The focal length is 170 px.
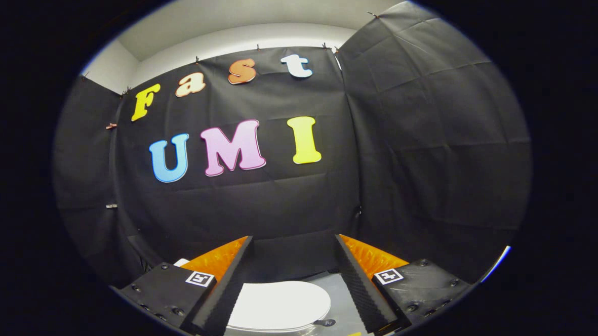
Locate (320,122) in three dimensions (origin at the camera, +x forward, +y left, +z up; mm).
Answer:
(944, -127, 311)

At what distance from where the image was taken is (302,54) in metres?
1.00

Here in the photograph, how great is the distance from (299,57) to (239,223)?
1.36 m

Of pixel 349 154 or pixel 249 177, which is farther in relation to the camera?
pixel 349 154

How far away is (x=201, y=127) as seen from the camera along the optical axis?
832 millimetres

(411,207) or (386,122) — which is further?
(386,122)

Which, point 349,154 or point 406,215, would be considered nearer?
point 406,215

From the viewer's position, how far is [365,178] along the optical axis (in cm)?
94.5

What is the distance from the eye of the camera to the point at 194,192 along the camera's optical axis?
786mm

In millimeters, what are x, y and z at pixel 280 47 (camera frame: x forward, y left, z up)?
(993, 138, 1123)

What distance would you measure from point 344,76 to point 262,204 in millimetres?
1104

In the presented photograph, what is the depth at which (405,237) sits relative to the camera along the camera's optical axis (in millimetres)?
666

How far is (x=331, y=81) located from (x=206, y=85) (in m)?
0.86

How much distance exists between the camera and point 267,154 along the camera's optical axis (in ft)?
2.87

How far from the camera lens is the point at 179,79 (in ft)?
2.73

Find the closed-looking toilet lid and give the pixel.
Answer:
(280, 303)

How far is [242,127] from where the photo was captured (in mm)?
867

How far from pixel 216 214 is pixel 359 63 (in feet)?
4.49
